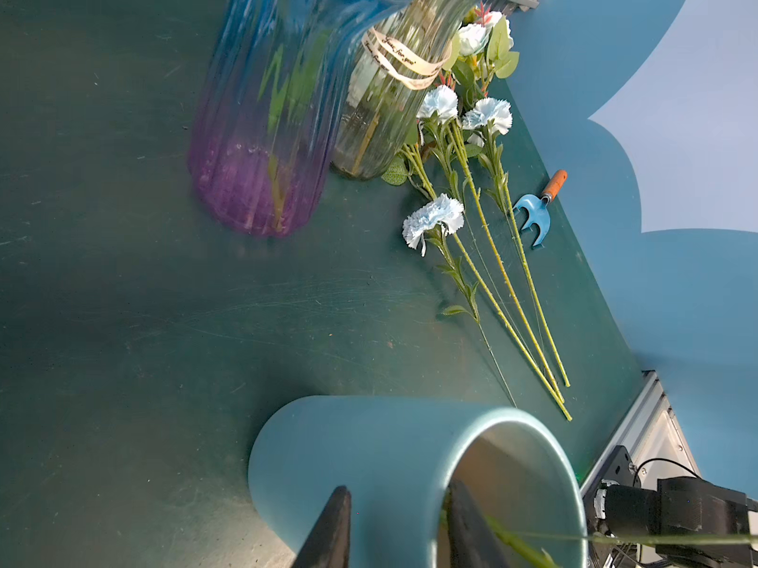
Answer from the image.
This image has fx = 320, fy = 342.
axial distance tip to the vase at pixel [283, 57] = 13 centimetres
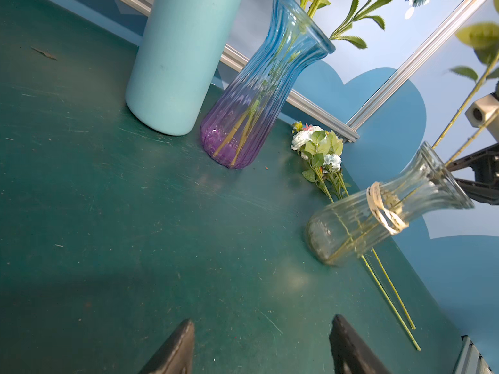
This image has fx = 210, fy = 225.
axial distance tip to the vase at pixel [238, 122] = 26 centimetres
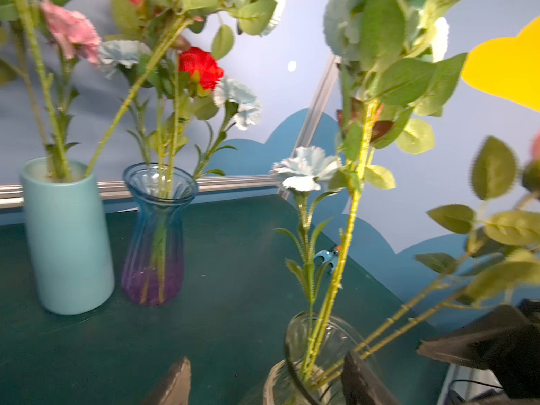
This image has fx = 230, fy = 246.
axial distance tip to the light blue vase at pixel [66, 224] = 18 centimetres
